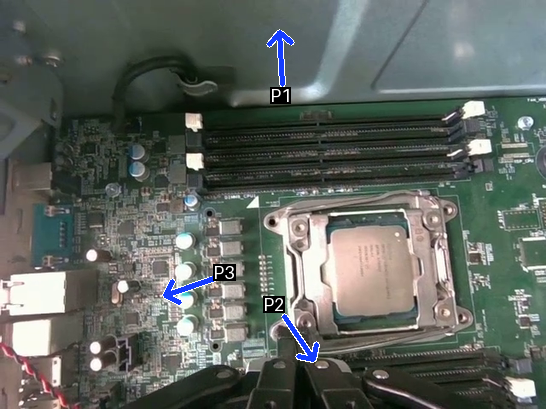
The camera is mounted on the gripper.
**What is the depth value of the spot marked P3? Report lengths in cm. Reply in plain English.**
16.8 cm.

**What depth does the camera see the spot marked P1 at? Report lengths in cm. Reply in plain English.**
Depth: 13.4 cm.

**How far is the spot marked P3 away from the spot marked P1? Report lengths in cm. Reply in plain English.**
Estimated: 13.1 cm.

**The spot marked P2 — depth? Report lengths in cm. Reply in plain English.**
11.9 cm.

